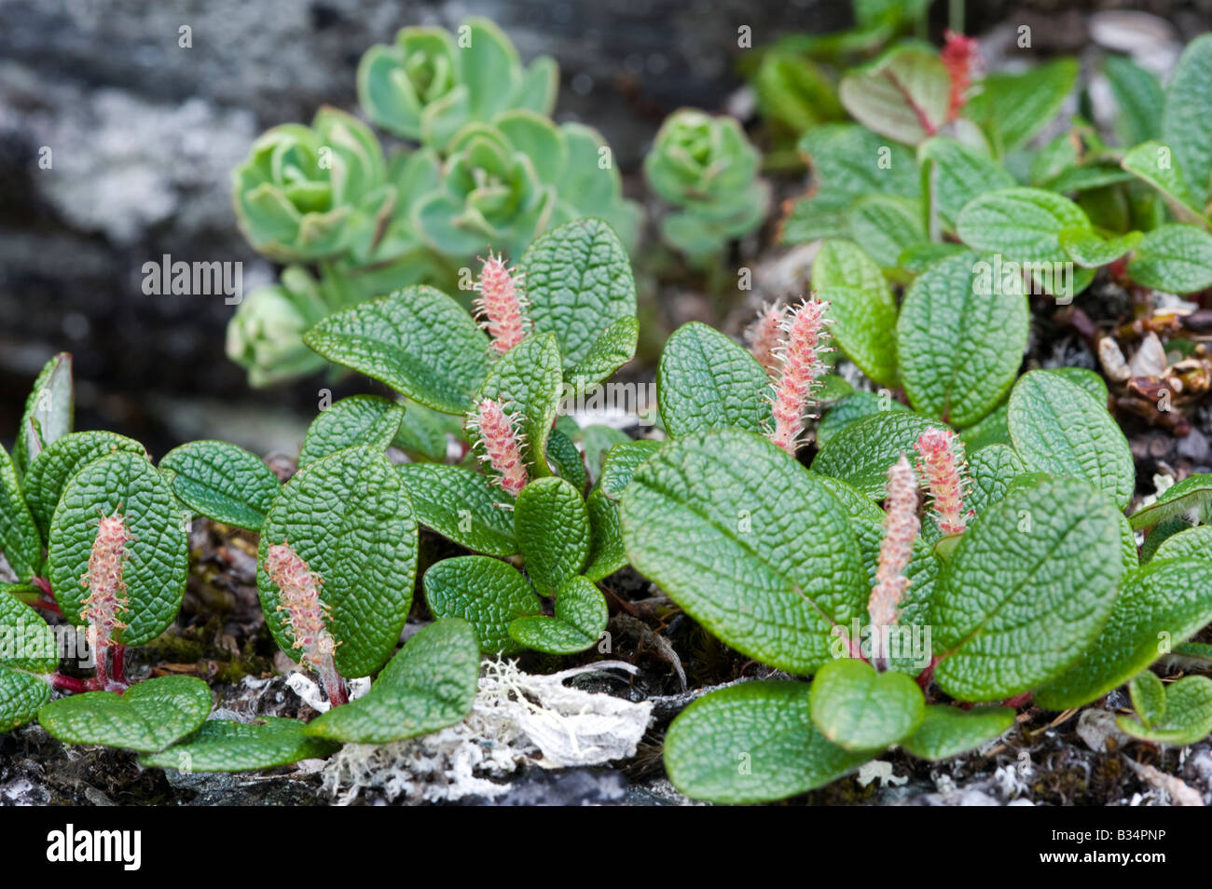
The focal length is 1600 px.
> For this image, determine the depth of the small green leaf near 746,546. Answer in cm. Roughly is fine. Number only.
19
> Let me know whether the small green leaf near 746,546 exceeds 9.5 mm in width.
yes
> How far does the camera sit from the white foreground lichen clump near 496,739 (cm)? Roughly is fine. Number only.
20
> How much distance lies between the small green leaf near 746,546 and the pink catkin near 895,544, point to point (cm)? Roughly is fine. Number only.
2
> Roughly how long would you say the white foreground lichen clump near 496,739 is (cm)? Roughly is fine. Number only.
4
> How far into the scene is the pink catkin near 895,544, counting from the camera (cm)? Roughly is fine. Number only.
18
